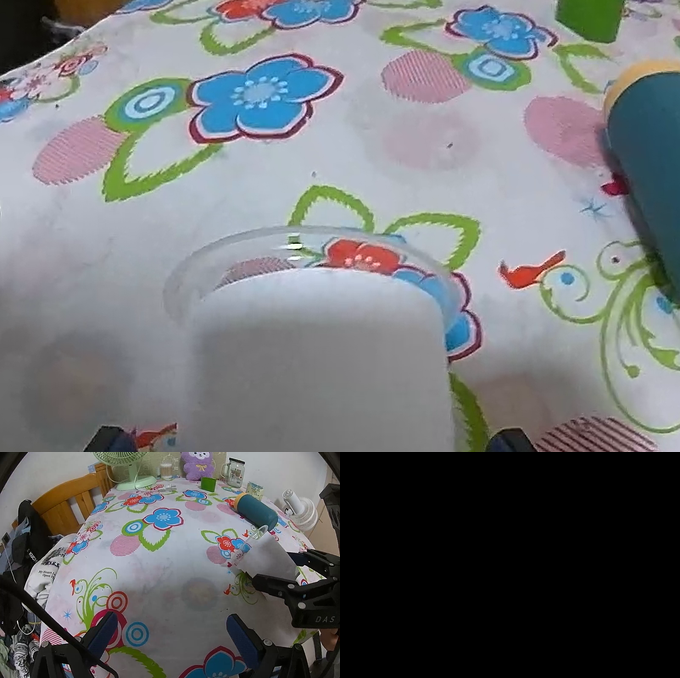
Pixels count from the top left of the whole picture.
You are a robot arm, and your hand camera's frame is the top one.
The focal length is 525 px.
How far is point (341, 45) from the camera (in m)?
0.306
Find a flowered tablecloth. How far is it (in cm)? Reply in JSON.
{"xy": [314, 160], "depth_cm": 23.6}
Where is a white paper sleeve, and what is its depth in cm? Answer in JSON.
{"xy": [314, 448], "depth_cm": 9.1}
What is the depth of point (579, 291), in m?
0.180
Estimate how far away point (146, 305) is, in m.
0.194
